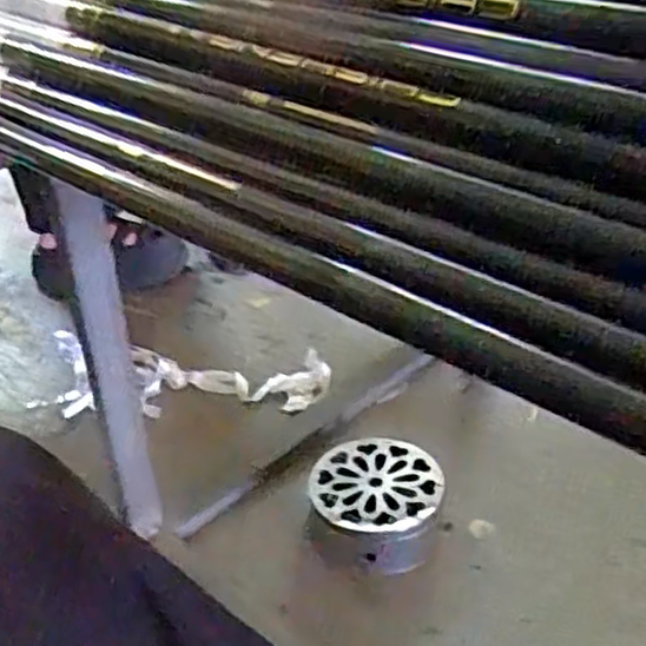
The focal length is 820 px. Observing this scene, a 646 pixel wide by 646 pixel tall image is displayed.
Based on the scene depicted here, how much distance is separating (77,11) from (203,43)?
0.100m

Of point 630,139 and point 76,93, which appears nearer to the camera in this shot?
point 630,139

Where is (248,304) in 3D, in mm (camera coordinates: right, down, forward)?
(-113, -26, 1189)

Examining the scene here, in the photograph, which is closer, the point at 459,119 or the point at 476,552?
the point at 459,119

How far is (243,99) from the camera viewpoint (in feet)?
1.274

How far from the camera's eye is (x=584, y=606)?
31.21 inches

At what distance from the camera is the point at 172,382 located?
1044mm

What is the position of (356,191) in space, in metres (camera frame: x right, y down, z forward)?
(0.012, -0.052, 0.331)

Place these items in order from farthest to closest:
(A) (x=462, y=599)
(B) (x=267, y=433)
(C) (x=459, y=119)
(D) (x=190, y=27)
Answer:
1. (B) (x=267, y=433)
2. (A) (x=462, y=599)
3. (D) (x=190, y=27)
4. (C) (x=459, y=119)

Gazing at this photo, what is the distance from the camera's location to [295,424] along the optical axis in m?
0.990

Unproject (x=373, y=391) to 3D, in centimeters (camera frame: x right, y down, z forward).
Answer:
(5.8, 8.6, 101.7)

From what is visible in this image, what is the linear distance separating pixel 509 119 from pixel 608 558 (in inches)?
24.73

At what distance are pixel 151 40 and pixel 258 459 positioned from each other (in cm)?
60.4

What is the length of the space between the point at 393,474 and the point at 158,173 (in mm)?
550

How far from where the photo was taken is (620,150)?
30.6 cm

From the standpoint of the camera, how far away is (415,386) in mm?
1018

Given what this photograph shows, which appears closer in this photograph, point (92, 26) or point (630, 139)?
point (630, 139)

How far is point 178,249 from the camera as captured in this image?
48.27 inches

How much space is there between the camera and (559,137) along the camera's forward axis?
318 mm

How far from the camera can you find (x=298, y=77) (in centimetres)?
38.0

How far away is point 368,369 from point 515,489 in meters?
0.260

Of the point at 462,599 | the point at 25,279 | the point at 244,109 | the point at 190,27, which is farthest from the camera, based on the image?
the point at 25,279

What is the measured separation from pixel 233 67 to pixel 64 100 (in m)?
0.099
